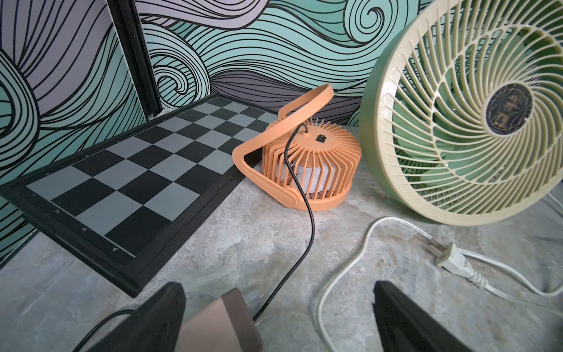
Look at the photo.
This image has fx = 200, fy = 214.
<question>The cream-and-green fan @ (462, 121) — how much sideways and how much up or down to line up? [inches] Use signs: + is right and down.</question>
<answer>[6.9, -1.9]</answer>
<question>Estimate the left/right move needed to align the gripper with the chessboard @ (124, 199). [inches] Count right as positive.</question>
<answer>-5.6</answer>
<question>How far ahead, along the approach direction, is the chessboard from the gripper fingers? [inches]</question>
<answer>3.6</answer>
